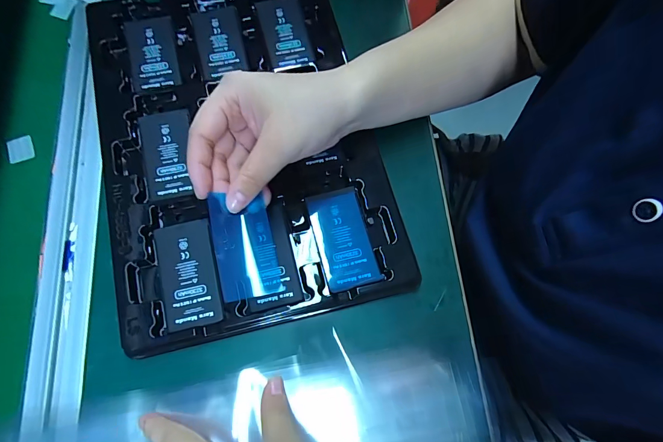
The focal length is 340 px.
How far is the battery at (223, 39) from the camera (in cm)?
32.5
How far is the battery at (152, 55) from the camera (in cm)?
31.9
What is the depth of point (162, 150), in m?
0.29
